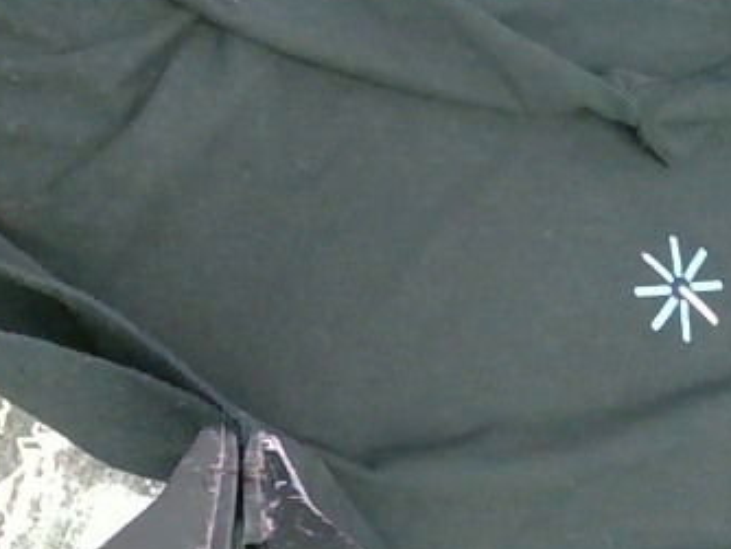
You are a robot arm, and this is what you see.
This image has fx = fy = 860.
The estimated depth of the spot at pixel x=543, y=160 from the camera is forty-four centimetres.
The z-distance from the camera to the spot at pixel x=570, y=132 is forty-five centimetres.
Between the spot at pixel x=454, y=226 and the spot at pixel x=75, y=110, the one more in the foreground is the spot at pixel x=75, y=110.
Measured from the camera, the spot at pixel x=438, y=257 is forty-one centimetres away.
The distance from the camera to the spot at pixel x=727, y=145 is forty-eight centimetres.
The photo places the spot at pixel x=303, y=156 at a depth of thirty-nine centimetres.
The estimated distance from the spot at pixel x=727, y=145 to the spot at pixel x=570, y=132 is nine centimetres.
